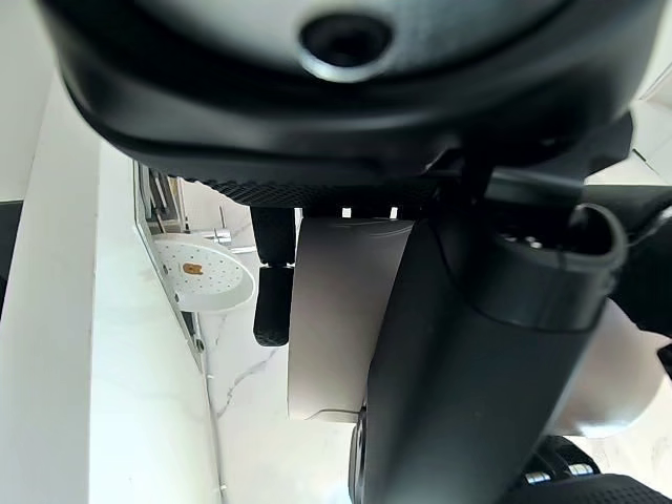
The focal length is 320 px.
Q1. Measure how far the point at (x=256, y=132) and the point at (x=426, y=49) are from each other. Use mm. Return JSON.
A1. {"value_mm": 27}

Q2. In this picture, how far from the camera is the point at (x=251, y=196) in mm? Return JSON.
A2. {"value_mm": 92}

Q3. Find the distance between the point at (x=279, y=315) and the point at (x=334, y=184). Use mm. Return JSON.
A3. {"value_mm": 86}

Q4. I'd like the distance from the camera to the point at (x=279, y=315). Use mm. Return JSON.
A4. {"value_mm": 135}

Q5. Find the depth of the point at (x=342, y=269). Use mm. Return JSON.
A5. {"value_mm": 91}

Q6. How far away from the viewer does the point at (x=426, y=49) sit in mm? Return JSON.
A6. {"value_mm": 42}

Q7. Work out whether the point at (x=600, y=370) or the point at (x=256, y=132) is the more distant one. Return JSON.
A7. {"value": "point at (x=600, y=370)"}

Q8. What's the distance from my viewpoint to the point at (x=334, y=184) in mm? Return JSON.
A8. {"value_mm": 62}

